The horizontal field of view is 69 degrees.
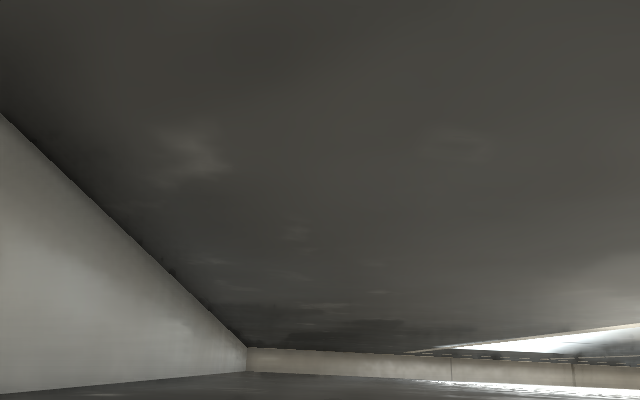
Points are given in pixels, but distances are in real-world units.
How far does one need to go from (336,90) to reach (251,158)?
65 mm

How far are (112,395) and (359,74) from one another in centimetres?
17.8

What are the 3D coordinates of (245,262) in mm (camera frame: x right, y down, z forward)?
(-65, 54, 402)

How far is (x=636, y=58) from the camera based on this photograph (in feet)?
0.423

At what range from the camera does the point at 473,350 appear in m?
1.510

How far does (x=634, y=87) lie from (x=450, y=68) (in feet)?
0.190

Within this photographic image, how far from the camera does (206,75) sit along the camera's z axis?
14.6 centimetres

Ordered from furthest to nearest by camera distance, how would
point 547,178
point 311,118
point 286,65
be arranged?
point 547,178, point 311,118, point 286,65

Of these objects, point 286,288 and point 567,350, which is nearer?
point 286,288

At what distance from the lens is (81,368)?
0.267m

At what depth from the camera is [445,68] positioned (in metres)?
0.137

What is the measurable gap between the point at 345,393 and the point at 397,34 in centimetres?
28.4

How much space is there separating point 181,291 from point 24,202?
356 mm

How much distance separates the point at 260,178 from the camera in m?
0.223

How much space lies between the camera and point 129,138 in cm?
18.9

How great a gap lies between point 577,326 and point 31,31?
32.50 inches

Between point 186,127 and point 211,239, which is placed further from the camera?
point 211,239

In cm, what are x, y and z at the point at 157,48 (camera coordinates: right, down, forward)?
(-4.7, -4.4, 13.4)

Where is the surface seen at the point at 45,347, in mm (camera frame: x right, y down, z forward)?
(-132, 71, 223)

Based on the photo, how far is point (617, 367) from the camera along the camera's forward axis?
224.3cm

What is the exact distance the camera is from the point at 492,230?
284mm

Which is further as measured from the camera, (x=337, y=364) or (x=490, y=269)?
(x=337, y=364)

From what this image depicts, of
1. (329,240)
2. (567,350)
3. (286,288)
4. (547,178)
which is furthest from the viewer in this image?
(567,350)
